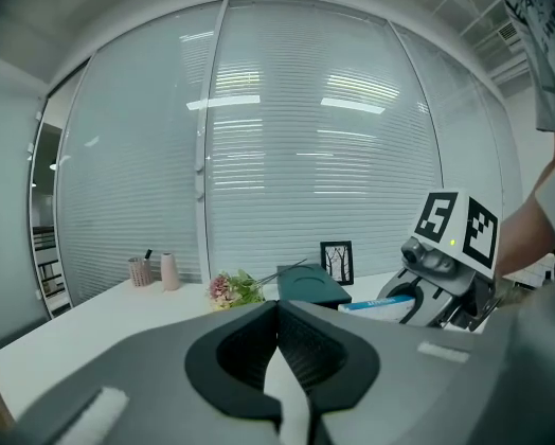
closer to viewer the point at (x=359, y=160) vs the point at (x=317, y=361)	point at (x=317, y=361)
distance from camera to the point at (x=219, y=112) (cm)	53.2
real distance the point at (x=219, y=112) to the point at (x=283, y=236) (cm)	54.2
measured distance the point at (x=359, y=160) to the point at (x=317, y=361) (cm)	67.7
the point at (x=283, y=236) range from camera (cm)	58.0
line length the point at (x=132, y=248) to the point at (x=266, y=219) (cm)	59.5
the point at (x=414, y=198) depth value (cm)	59.5
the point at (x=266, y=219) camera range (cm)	57.3
